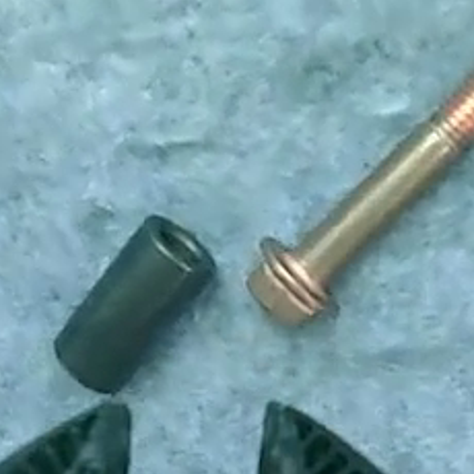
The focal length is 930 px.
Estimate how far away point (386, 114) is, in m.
0.17
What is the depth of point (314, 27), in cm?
17.5
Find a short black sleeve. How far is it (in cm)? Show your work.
Position in the image: (137, 303)
Edge pixels: (75, 379), (191, 234)
Size in the image = √((191 − 75)² + (379 − 234)²) = 186 px
True size ≈ 3.8 cm
Depth = focal length × true size ÷ size in the image = 930 × 3.8 ÷ 186 = 19.0 cm
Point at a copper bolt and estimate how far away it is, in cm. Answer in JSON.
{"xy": [411, 170], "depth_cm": 16.9}
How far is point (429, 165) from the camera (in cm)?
16.9
